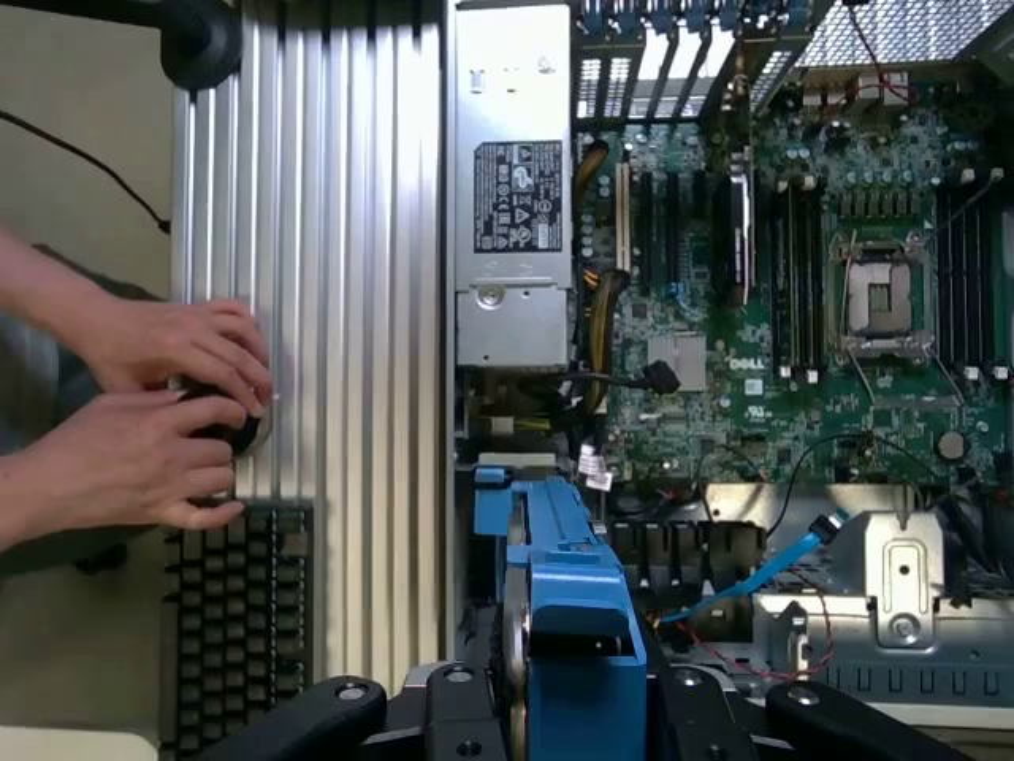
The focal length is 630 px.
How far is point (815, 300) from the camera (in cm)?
47.7
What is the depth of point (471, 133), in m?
0.36
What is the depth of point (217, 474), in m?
0.46
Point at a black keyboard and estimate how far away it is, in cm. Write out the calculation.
Pixel: (238, 649)
Edges: (163, 631), (309, 631)
Size in the image = 309 - 163 = 146 px
Actual size ~ 12.1 cm
Depth = focal length * actual size / size in the image = 630 * 12.1 / 146 = 52.2 cm
